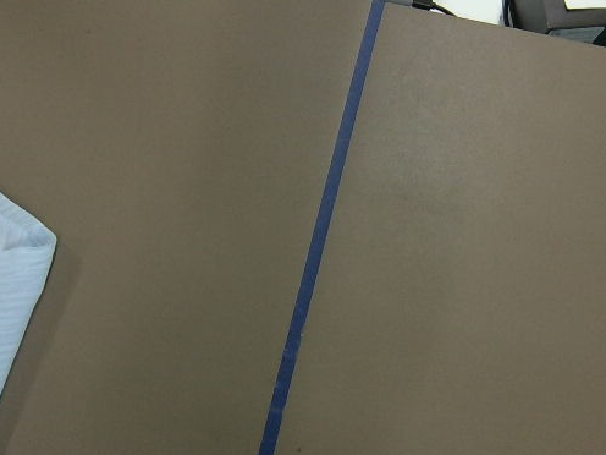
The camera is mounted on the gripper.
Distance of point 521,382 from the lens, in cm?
38.1cm.
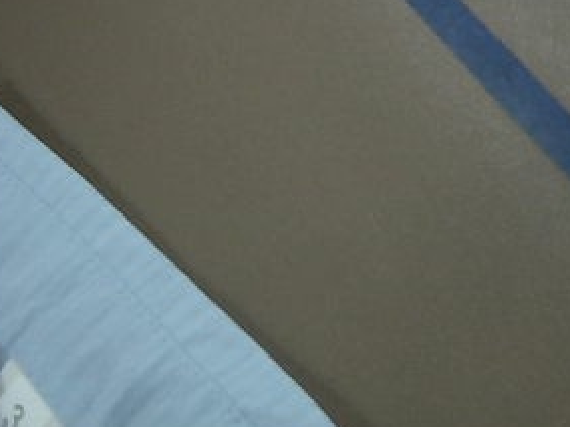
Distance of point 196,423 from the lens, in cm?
20.0cm.
